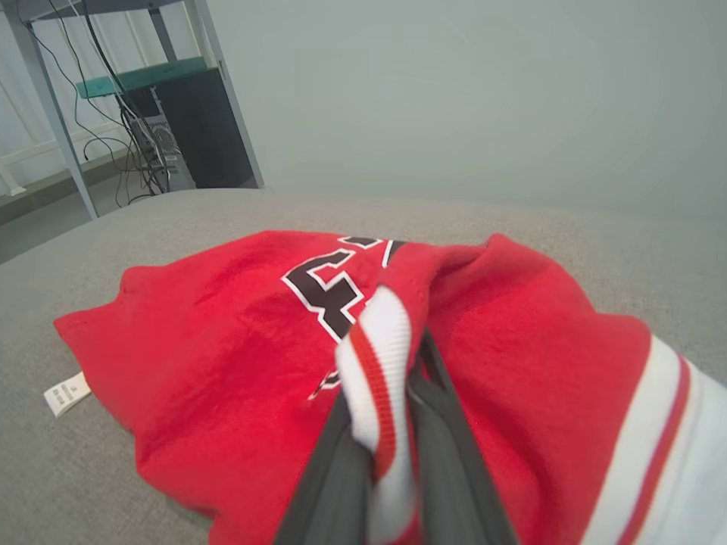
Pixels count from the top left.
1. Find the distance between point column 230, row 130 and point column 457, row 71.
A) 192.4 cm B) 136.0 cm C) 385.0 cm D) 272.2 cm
B)
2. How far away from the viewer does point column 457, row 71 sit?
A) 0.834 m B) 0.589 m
B)
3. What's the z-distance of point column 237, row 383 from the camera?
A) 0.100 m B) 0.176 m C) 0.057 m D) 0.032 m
B)
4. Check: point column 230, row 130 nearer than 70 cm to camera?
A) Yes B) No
B)
